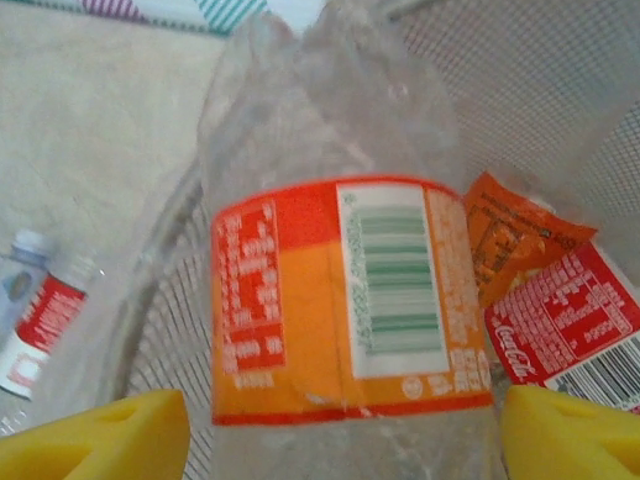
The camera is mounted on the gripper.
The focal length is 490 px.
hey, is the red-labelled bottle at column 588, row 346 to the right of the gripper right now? Yes.
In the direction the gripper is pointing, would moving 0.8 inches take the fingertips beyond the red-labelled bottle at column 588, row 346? No.
